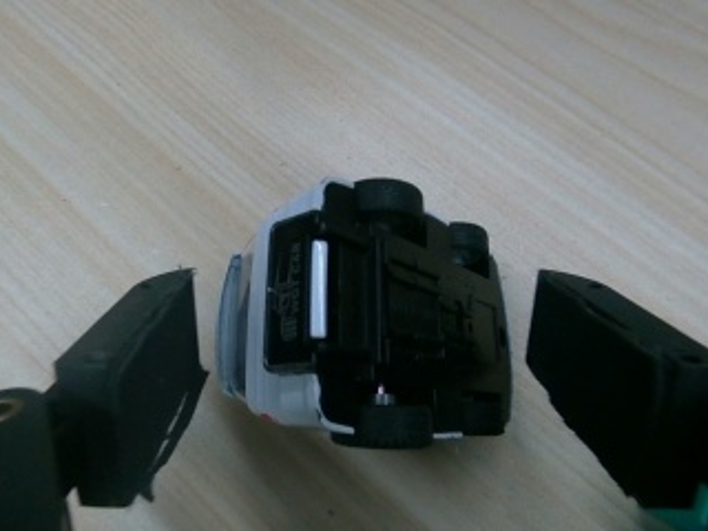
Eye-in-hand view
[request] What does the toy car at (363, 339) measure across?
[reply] The toy car at (363, 339) has a width of 5.3cm.
